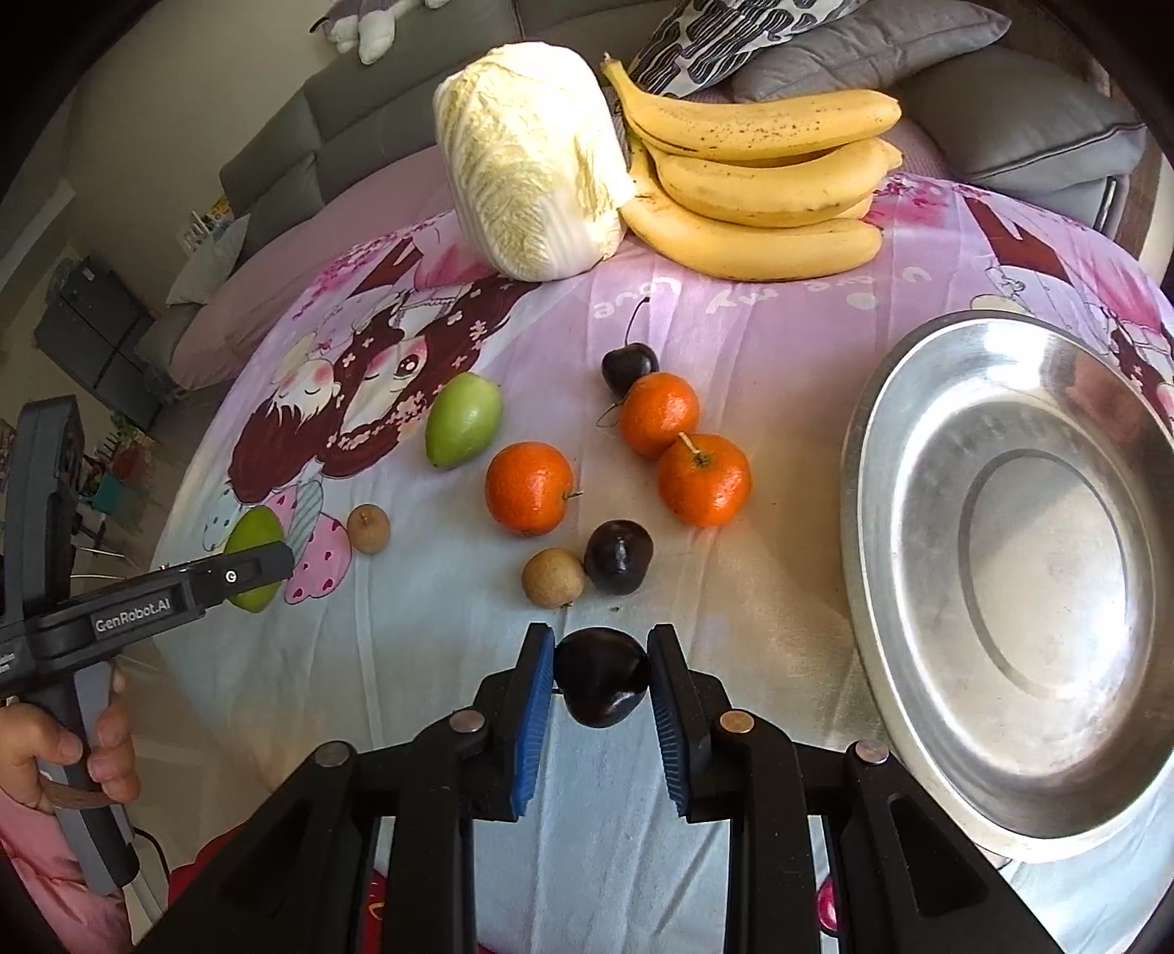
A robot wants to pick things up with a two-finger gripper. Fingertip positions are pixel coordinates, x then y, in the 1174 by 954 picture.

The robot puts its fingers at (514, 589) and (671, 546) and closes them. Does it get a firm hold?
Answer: Yes

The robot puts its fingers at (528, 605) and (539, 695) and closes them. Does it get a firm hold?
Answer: No

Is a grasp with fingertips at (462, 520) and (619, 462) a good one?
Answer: Yes

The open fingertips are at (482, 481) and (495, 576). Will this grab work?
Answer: No

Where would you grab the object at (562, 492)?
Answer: [[486, 545], [588, 451]]

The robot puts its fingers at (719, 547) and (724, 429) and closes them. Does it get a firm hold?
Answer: Yes

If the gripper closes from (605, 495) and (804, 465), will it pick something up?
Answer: Yes

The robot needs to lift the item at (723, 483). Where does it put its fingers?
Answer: [[634, 500], [776, 472]]

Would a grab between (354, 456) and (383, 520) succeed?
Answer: No

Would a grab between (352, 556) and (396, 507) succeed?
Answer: Yes

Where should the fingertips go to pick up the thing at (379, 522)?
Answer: [[354, 569], [395, 495]]

